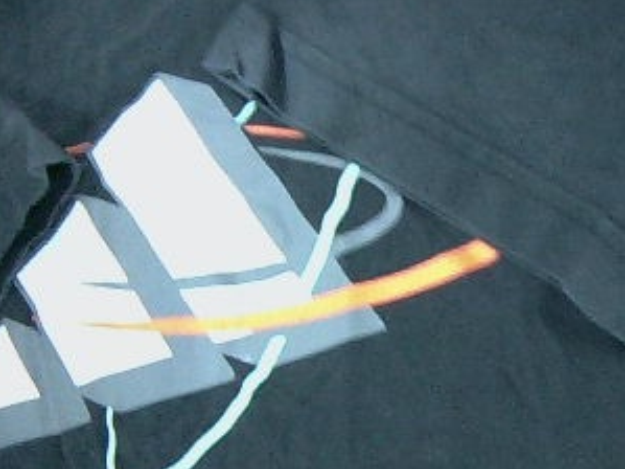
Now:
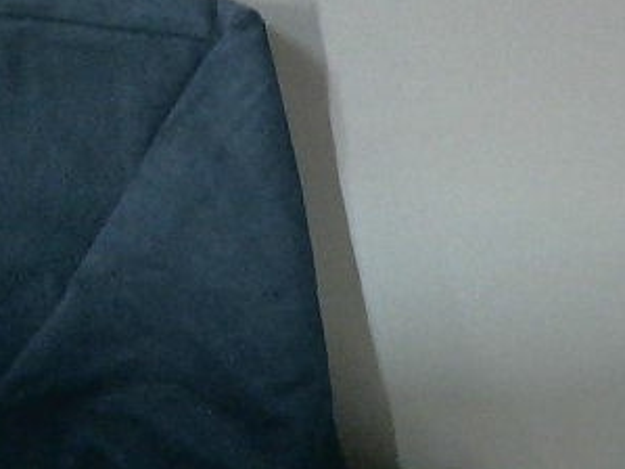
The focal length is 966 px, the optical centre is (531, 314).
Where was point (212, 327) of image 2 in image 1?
out of view
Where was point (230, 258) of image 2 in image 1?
out of view
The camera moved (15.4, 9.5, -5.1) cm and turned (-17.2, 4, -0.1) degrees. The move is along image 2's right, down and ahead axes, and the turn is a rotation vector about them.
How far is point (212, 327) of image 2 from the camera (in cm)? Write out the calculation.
In image 1: out of view, so can't triangulate
Depth ≈ 28.9 cm
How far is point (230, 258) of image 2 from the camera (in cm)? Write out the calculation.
In image 1: out of view, so can't triangulate
Depth ≈ 28.9 cm
